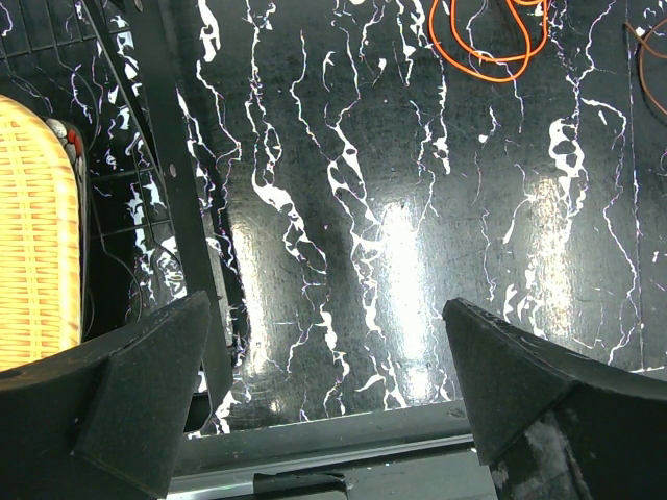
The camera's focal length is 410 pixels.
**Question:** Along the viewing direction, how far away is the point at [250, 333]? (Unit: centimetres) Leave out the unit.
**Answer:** 30.5

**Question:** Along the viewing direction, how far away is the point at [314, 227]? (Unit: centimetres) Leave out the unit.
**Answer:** 29.9

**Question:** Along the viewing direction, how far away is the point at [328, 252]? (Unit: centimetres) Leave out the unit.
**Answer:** 30.1

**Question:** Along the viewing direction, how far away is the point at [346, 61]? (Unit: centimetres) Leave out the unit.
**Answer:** 28.7

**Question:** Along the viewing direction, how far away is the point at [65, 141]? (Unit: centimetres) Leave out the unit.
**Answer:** 24.0

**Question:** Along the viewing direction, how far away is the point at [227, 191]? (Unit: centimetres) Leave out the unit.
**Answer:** 29.4

